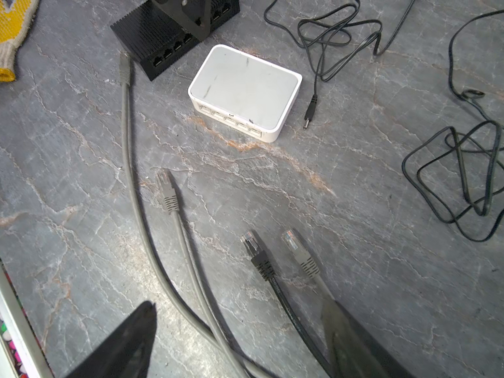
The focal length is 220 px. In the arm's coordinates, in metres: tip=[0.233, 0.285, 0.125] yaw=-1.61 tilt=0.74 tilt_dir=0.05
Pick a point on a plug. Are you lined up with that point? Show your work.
Plug: pixel (260, 261)
Spot straight below the gripper: (246, 281)
Gap right in the picture ≈ 0.012 m
Gap up in the picture ≈ 0.016 m
Picture right, in the arm's axes = (cos(yaw), sin(yaw)) = (cos(-1.61), sin(-1.61)) = (-0.039, -0.999)
Picture up, in the arm's axes = (-sin(yaw), cos(yaw)) = (0.999, -0.039)
Move = gap right · picture right + gap up · picture up = 0.012 · (-0.039, -0.999) + 0.016 · (0.999, -0.039) = (0.016, -0.013) m
Goal = tip + move = (0.233, 0.285) + (0.016, -0.013) = (0.249, 0.272) m
Distance to move = √(0.016² + (-0.013)²) = 0.021 m
Lined up (within 0.02 m)? 0.021 ≥ 0.02, so no
